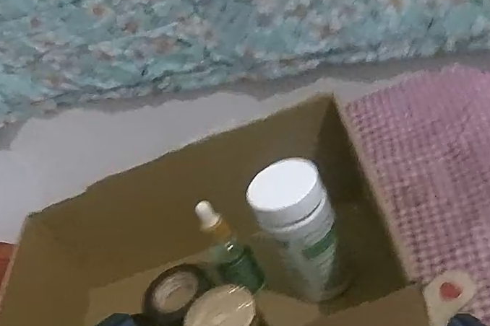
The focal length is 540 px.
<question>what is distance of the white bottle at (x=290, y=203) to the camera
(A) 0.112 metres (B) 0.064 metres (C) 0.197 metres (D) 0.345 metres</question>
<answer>(D) 0.345 metres</answer>
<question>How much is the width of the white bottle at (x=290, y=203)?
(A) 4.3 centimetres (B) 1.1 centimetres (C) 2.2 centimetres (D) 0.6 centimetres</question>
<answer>(A) 4.3 centimetres</answer>
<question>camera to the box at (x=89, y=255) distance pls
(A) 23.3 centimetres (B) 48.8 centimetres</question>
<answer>(B) 48.8 centimetres</answer>
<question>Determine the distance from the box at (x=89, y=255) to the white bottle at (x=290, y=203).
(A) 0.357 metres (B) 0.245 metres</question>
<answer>(B) 0.245 metres</answer>
